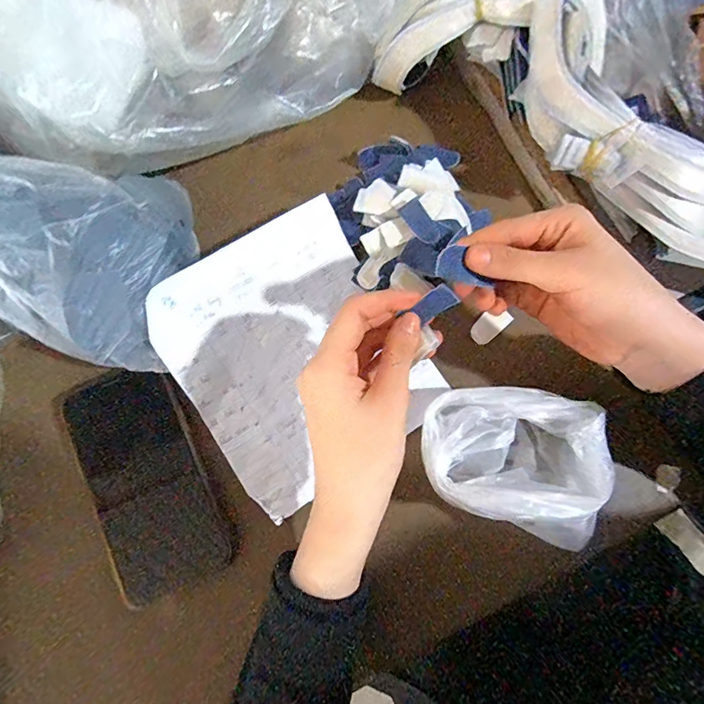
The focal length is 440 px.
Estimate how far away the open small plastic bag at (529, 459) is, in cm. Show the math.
Edges: (423, 465), (614, 465)
True size ≈ 13.1 cm
Size in pixels = 614 - 423 = 191 px
Distance from the camera = focal length × true size / size in pixels = 440 × 13.1 / 191 = 30.2 cm
